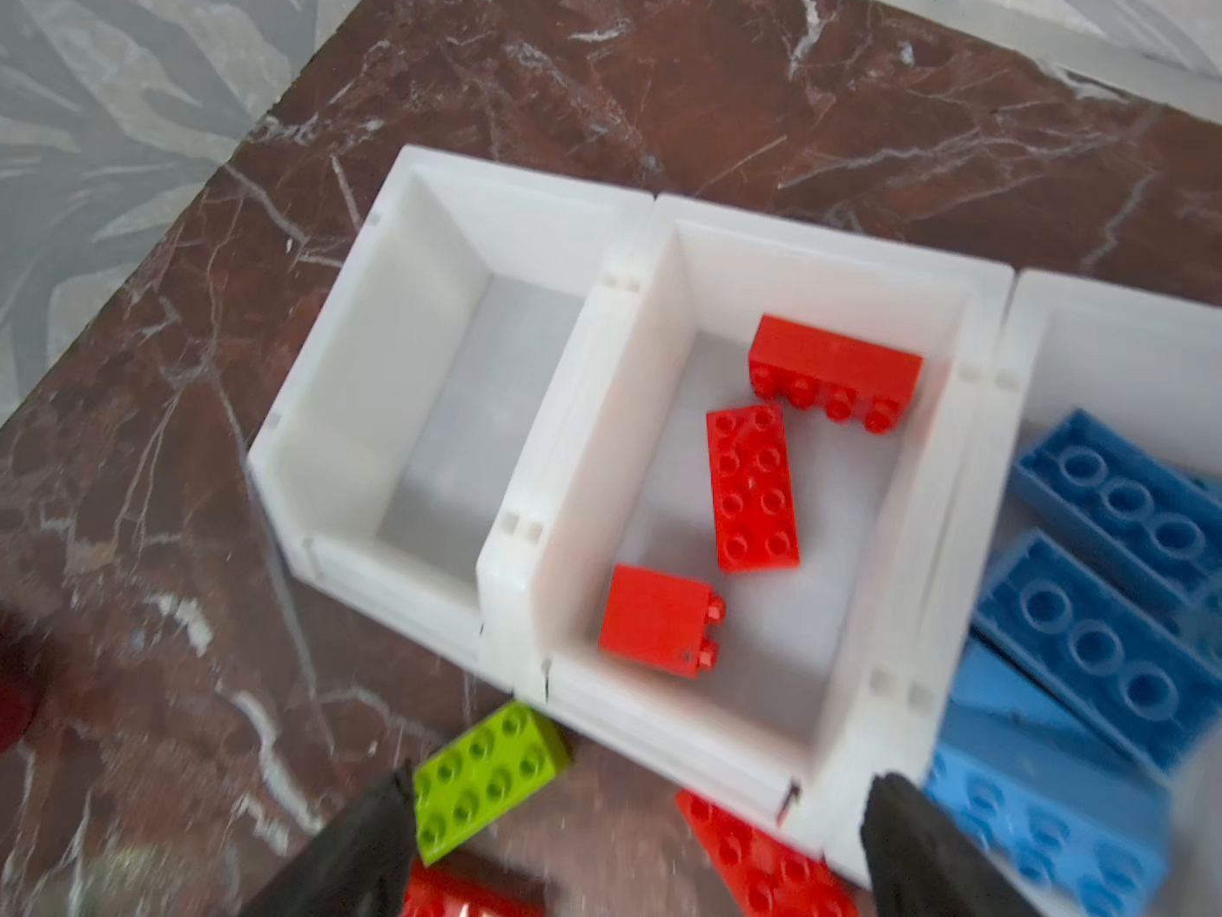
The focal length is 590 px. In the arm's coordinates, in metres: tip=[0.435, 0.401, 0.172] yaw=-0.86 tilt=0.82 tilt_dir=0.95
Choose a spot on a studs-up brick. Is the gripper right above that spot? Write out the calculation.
Studs-up brick: pixel (748, 430)
Going straight down, the gripper lands at: (708, 732)
Gap right in the picture ≈ 0.020 m
Gap up in the picture ≈ 0.107 m
Picture right, in the arm's axes = (cos(yaw), sin(yaw)) = (cos(-0.86), sin(-0.86)) = (0.652, -0.758)
Picture up, in the arm's axes = (-sin(yaw), cos(yaw)) = (0.758, 0.652)
Move = gap right * picture right + gap up * picture up = 0.020 * (0.652, -0.758) + 0.107 * (0.758, 0.652) = (0.094, 0.055) m
Goal = tip + move = (0.435, 0.401) + (0.094, 0.055) = (0.529, 0.456) m
Length of the move = sqrt(0.094^2 + 0.055^2) = 0.109 m
Lined up (within 0.02 m)? 0.109 >= 0.02, so no
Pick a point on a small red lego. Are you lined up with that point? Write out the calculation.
Small red lego: pixel (812, 365)
Going straight down, the gripper lands at: (708, 732)
Gap right in the picture ≈ 0.047 m
Gap up in the picture ≈ 0.126 m
Picture right, in the arm's axes = (cos(yaw), sin(yaw)) = (cos(-0.86), sin(-0.86)) = (0.652, -0.758)
Picture up, in the arm's axes = (-sin(yaw), cos(yaw)) = (0.758, 0.652)
Move = gap right * picture right + gap up * picture up = 0.047 * (0.652, -0.758) + 0.126 * (0.758, 0.652) = (0.126, 0.047) m
Goal = tip + move = (0.435, 0.401) + (0.126, 0.047) = (0.561, 0.448) m
Length of the move = sqrt(0.126^2 + 0.047^2) = 0.134 m
Lined up (within 0.02 m)? 0.134 >= 0.02, so no
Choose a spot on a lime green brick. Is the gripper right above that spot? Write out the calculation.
Lime green brick: pixel (487, 772)
Going straight down, the gripper lands at: (708, 732)
Gap right in the picture ≈ -0.093 m
Gap up in the picture ≈ -0.016 m
Picture right, in the arm's axes = (cos(yaw), sin(yaw)) = (cos(-0.86), sin(-0.86)) = (0.652, -0.758)
Picture up, in the arm's axes = (-sin(yaw), cos(yaw)) = (0.758, 0.652)
Move = gap right * picture right + gap up * picture up = -0.093 * (0.652, -0.758) + (-0.016) * (0.758, 0.652) = (-0.073, 0.060) m
Goal = tip + move = (0.435, 0.401) + (-0.073, 0.060) = (0.362, 0.461) m
Length of the move = sqrt((-0.073)^2 + 0.060^2) = 0.094 m
Lined up (within 0.02 m)? 0.094 >= 0.02, so no
